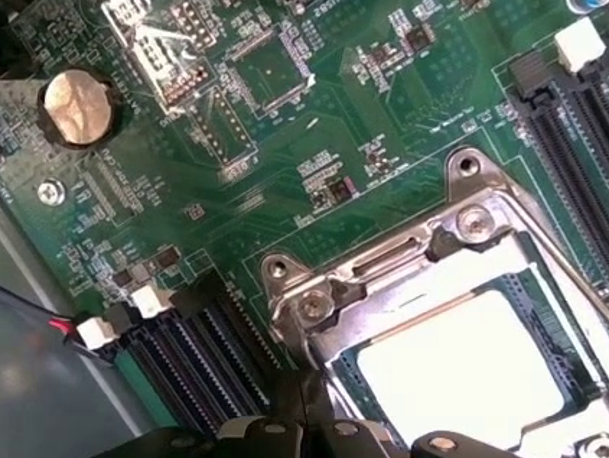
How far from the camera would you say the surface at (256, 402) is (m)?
Looks like 0.167 meters.

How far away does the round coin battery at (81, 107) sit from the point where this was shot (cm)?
14.9 centimeters from the camera.

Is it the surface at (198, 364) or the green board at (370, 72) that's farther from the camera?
The surface at (198, 364) is the farther one.

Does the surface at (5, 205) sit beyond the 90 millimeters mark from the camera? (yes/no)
Yes

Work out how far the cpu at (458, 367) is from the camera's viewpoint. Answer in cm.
Depth: 15.1 centimeters.

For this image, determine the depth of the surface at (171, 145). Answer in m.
0.154 meters or so.

